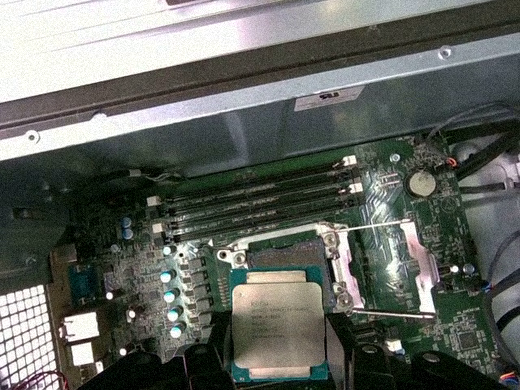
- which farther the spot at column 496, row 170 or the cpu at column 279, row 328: The spot at column 496, row 170
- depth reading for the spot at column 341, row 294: 23.8 cm
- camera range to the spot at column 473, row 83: 15.0 cm
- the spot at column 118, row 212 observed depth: 25.2 cm
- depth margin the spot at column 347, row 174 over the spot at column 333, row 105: 9.1 cm
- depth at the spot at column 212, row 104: 10.4 cm
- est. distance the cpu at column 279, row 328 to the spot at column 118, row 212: 16.8 cm
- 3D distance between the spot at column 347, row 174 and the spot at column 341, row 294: 9.0 cm
